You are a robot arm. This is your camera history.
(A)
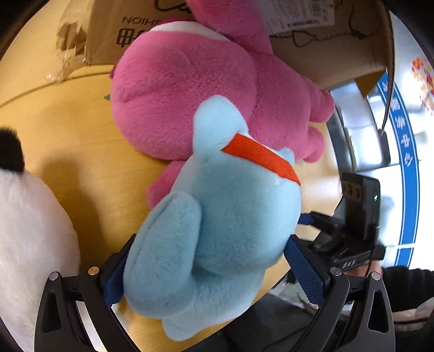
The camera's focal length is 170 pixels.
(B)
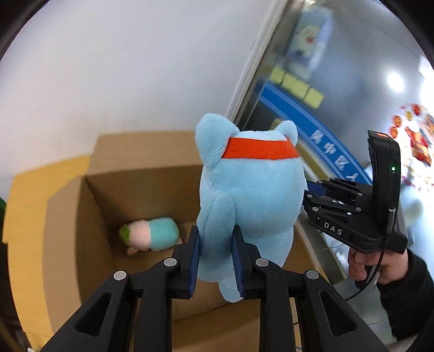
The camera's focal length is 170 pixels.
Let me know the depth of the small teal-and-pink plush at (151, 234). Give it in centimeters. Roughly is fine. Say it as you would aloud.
forty-five centimetres
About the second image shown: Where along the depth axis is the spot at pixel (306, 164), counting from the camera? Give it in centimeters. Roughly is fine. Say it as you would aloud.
sixty-nine centimetres
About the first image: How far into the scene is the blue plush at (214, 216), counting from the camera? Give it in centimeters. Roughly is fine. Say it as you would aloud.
ten centimetres
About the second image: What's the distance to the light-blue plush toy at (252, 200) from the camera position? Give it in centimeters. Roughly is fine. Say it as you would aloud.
eleven centimetres
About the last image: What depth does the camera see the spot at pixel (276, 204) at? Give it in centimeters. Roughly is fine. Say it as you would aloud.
eleven centimetres
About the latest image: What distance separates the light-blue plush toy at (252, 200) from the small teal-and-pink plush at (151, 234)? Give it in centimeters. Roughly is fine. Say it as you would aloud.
forty-three centimetres
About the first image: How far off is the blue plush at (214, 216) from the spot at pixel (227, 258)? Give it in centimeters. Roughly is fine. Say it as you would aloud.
three centimetres
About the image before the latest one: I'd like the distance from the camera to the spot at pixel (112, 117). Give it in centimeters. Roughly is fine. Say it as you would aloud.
fourteen centimetres
